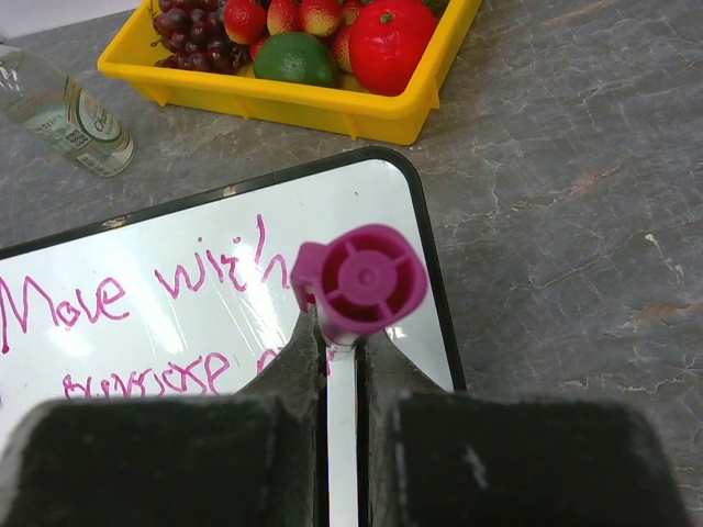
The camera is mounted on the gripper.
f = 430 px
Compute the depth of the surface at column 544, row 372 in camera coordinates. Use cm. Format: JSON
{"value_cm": 26.1}
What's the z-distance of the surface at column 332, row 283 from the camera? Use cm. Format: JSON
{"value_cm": 6.6}
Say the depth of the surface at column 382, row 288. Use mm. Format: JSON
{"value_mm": 65}
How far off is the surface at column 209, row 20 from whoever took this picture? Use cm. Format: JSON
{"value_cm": 43.7}
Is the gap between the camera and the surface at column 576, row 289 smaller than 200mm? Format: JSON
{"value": false}
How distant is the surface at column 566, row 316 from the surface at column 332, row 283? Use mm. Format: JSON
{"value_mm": 249}
